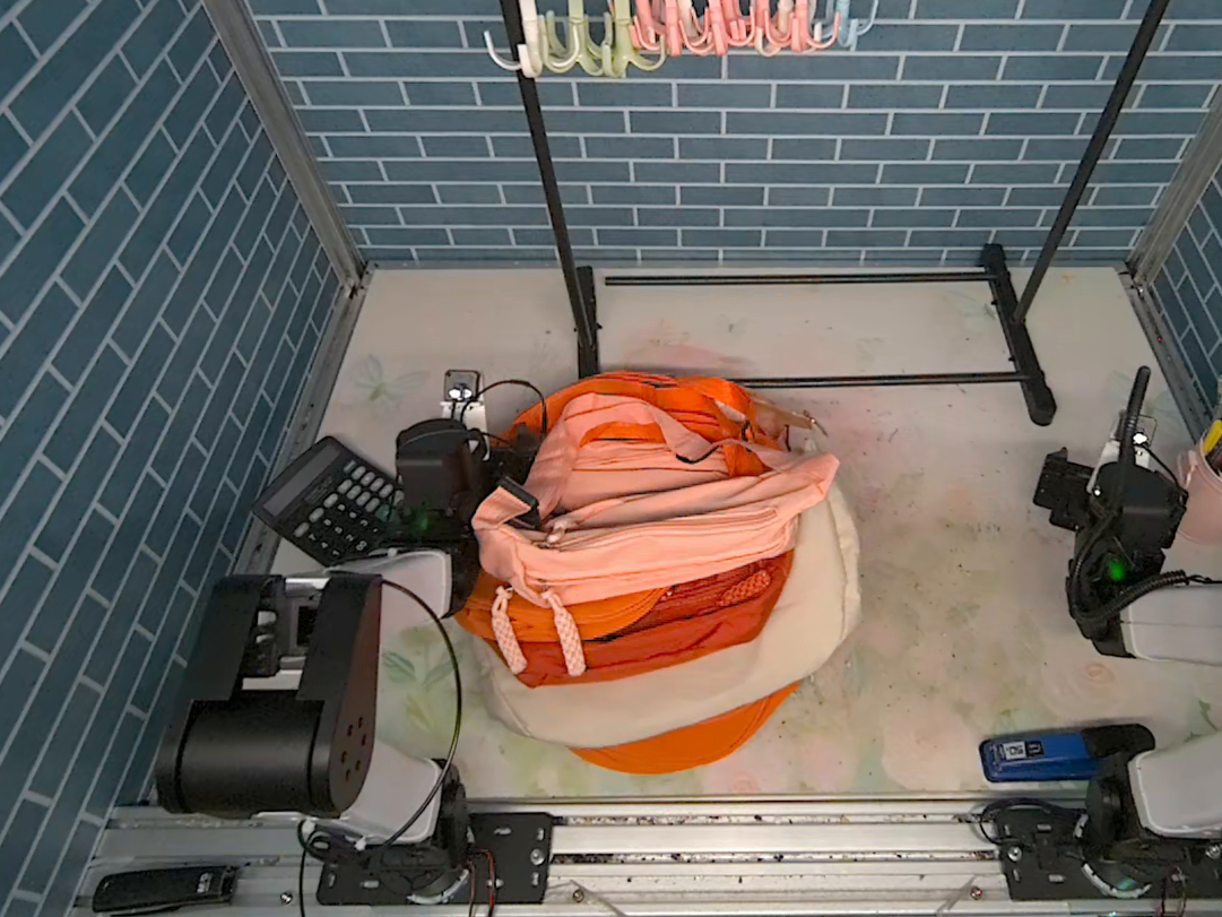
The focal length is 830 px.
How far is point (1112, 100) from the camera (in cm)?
87.5
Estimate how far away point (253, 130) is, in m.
1.033
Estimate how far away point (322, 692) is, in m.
0.454
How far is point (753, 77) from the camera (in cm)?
103.0
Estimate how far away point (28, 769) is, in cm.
68.4
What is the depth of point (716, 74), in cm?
102.9
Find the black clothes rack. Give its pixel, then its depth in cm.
(581, 282), 122.1 cm
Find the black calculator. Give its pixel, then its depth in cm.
(338, 505), 95.6 cm
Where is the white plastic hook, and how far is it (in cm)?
(527, 61), 72.4 cm
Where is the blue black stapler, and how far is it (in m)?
(1089, 749), 0.775 m
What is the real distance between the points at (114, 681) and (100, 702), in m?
0.020
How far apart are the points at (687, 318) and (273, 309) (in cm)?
53.8
